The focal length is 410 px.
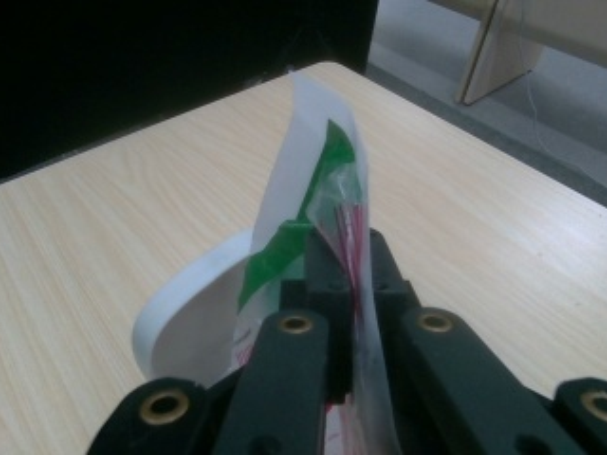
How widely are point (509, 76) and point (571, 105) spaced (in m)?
0.296

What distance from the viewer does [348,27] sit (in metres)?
1.054

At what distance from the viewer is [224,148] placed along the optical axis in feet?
1.519

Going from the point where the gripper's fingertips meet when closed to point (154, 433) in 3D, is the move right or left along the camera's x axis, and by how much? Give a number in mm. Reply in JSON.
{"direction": "left", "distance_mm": 27}

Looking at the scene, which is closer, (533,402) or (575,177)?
(533,402)

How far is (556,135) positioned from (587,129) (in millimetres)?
154

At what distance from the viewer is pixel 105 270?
0.348 meters

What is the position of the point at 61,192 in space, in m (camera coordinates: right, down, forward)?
(-0.241, -0.035, 0.407)

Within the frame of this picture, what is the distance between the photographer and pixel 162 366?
13.7 centimetres

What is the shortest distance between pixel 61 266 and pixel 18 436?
13.6 cm

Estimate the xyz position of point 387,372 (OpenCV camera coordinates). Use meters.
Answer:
(0.015, 0.026, 0.075)

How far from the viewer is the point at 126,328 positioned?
313 millimetres

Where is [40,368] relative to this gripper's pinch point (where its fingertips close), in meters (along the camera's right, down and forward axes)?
(-0.195, 0.094, 0.177)

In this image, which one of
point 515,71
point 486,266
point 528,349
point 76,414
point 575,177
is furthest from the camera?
point 515,71

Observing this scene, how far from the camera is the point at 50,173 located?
1.392 ft

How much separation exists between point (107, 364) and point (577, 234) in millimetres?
429

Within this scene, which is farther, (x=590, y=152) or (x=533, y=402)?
(x=590, y=152)

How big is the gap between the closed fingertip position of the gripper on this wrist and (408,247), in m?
0.280

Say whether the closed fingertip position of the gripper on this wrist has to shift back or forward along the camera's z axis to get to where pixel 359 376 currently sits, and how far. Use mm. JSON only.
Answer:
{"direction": "back", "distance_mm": 36}

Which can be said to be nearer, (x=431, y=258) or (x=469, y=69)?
(x=431, y=258)

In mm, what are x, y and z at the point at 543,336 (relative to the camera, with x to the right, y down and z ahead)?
(188, 85, 322)

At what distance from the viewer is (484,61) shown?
1.625 m

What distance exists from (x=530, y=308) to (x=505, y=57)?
1.695 metres

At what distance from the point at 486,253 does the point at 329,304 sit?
339 mm

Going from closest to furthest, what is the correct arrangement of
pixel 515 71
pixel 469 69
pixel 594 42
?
pixel 594 42 → pixel 469 69 → pixel 515 71

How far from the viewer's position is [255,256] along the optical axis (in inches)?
5.03

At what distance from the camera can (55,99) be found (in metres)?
0.586
